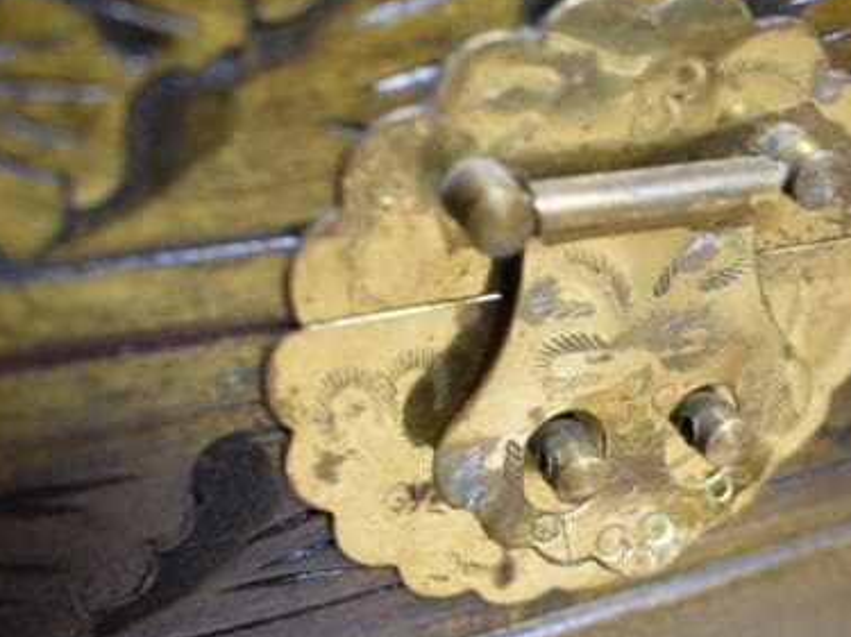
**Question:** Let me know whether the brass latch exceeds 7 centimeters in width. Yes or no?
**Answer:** yes

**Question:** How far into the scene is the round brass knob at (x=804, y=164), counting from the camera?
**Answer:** about 29.8 centimeters

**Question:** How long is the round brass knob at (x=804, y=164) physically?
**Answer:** about 1.5 centimeters

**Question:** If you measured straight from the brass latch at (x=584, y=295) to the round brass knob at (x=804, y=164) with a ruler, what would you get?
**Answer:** about 4.2 centimeters

